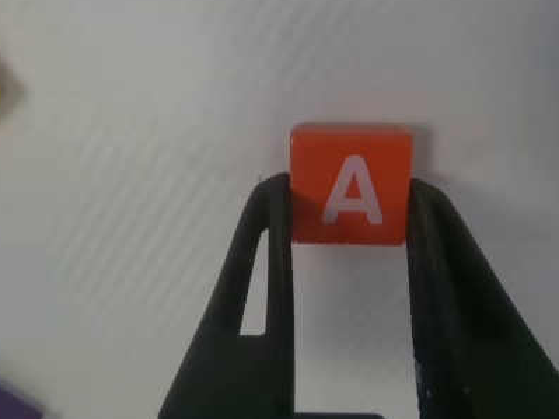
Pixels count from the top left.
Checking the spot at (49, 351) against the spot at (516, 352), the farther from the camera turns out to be the spot at (49, 351).
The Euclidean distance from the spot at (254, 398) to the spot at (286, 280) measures 27mm.
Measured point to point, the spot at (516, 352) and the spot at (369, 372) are 82mm apart.
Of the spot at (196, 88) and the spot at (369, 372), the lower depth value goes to the spot at (196, 88).
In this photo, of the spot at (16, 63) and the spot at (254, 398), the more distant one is the spot at (16, 63).
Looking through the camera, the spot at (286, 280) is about 91mm away.
